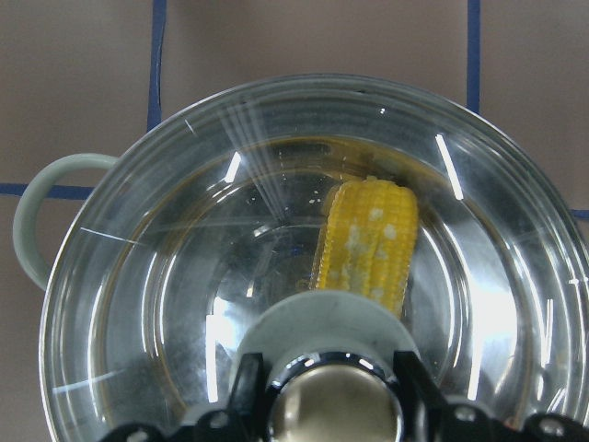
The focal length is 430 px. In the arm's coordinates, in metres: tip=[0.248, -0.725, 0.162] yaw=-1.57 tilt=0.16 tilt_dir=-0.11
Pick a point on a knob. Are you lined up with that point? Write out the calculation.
Knob: pixel (336, 413)
Where the gripper would land: (328, 378)
Offset right in the image ≈ -0.001 m
Offset up in the image ≈ 0.000 m
Image right, in the arm's axes = (cos(yaw), sin(yaw)) = (cos(-1.57), sin(-1.57)) = (0.001, -1.000)
Image up, in the arm's axes = (-sin(yaw), cos(yaw)) = (1.000, 0.001)
Move = offset right × image right + offset up × image up = -0.001 × (0.001, -1.000) + 0.000 × (1.000, 0.001) = (0.000, 0.001) m
Goal = tip + move = (0.248, -0.725) + (0.000, 0.001) = (0.248, -0.724) m
Length of the move = √(0.000² + 0.001²) = 0.001 m
Lined up (within 0.02 m)? 0.001 < 0.02, so yes
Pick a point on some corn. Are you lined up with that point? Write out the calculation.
Corn: pixel (369, 238)
Where the gripper would land: (328, 378)
Offset right in the image ≈ 0.027 m
Offset up in the image ≈ 0.053 m
Image right, in the arm's axes = (cos(yaw), sin(yaw)) = (cos(-1.57), sin(-1.57)) = (0.001, -1.000)
Image up, in the arm's axes = (-sin(yaw), cos(yaw)) = (1.000, 0.001)
Move = offset right × image right + offset up × image up = 0.027 × (0.001, -1.000) + 0.053 × (1.000, 0.001) = (0.053, -0.027) m
Goal = tip + move = (0.248, -0.725) + (0.053, -0.027) = (0.301, -0.752) m
Length of the move = √(0.053² + (-0.027)²) = 0.059 m
Lined up (within 0.02 m)? 0.059 ≥ 0.02, so no
